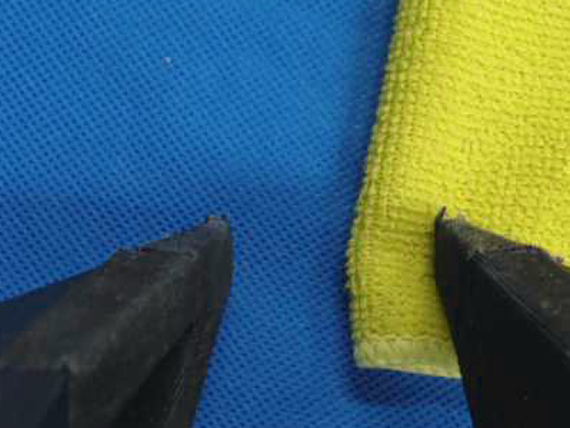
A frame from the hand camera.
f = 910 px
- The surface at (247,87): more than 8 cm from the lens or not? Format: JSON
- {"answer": true}
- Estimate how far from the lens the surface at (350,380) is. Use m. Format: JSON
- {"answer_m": 0.163}
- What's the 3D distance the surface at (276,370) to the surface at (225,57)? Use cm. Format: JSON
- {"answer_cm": 5.7}
